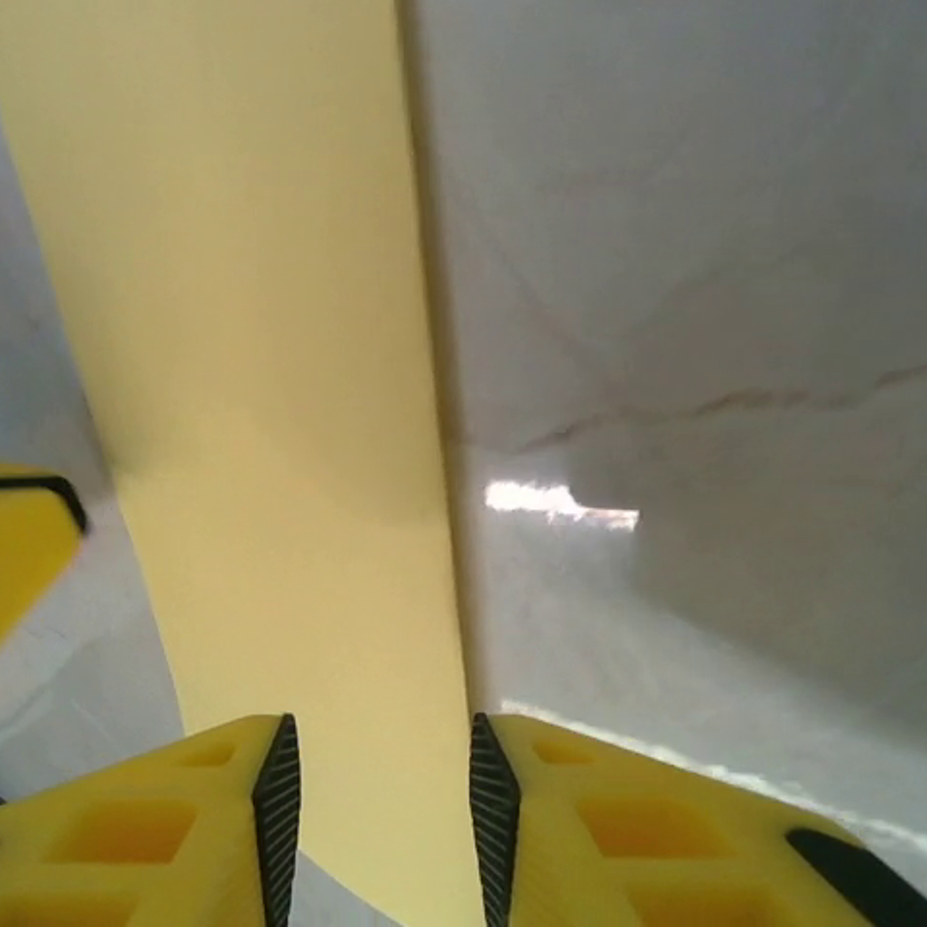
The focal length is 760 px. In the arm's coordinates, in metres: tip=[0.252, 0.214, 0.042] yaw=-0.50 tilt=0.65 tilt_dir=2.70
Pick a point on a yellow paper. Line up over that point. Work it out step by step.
Yellow paper: pixel (211, 149)
Spot straight below the gripper: (513, 611)
Error right in the image ~ -0.055 m
Error up in the image ~ 0.063 m
Image right, in the arm's axes = (cos(yaw), sin(yaw)) = (cos(-0.50), sin(-0.50)) = (0.878, -0.479)
Image up, in the arm's axes = (-sin(yaw), cos(yaw)) = (0.479, 0.878)
Move = error right * image right + error up * image up = -0.055 * (0.878, -0.479) + 0.063 * (0.479, 0.878) = (-0.018, 0.082) m
New position = tip + move = (0.252, 0.214) + (-0.018, 0.082) = (0.234, 0.296) m
Distance to move = sqrt((-0.018)**2 + 0.082**2) = 0.084 m
Lined up before moving (within 0.02 m)? 0.084 >= 0.02, so no
